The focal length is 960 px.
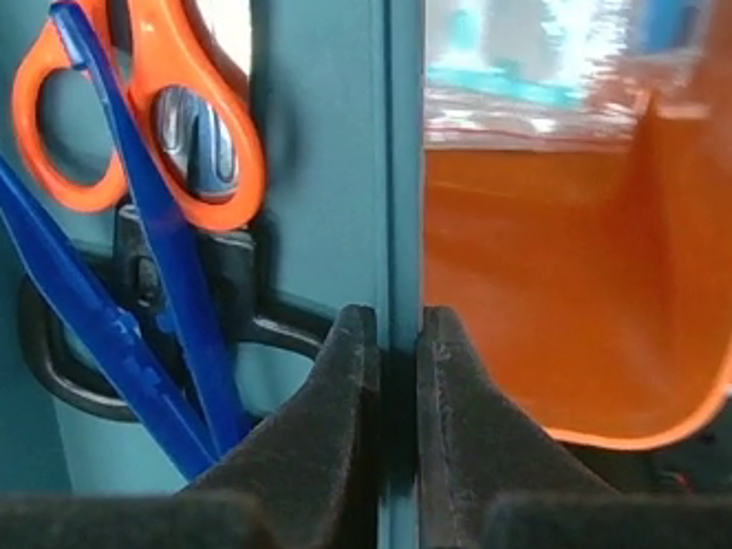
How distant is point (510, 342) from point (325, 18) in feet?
0.515

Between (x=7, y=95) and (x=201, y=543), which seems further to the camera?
(x=7, y=95)

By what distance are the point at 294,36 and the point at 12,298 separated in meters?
0.072

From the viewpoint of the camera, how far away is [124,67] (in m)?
0.138

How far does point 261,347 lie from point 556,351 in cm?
13.2

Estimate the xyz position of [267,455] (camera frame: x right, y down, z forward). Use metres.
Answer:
(-0.009, 0.016, 0.088)

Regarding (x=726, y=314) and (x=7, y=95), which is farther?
(x=726, y=314)

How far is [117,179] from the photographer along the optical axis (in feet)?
0.477

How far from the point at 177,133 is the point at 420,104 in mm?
44

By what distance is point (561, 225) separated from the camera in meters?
0.311

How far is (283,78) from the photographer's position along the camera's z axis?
135 mm

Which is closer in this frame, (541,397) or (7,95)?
(7,95)

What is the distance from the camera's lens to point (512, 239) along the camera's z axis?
0.304 meters

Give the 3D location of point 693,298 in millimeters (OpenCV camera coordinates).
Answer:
(91, 7, 262)

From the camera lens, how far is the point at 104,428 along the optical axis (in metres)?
0.183

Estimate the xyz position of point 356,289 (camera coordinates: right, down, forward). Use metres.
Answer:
(-0.001, 0.002, 0.150)

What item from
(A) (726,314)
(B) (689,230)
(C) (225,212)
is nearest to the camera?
(C) (225,212)

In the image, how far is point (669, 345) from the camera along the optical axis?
0.875 ft

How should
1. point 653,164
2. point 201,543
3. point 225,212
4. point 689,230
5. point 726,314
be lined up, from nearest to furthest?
point 201,543
point 225,212
point 726,314
point 689,230
point 653,164

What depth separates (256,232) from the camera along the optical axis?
0.149 meters

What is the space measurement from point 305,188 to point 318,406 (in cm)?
5.0

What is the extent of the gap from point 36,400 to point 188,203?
0.060 m

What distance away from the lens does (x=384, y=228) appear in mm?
117
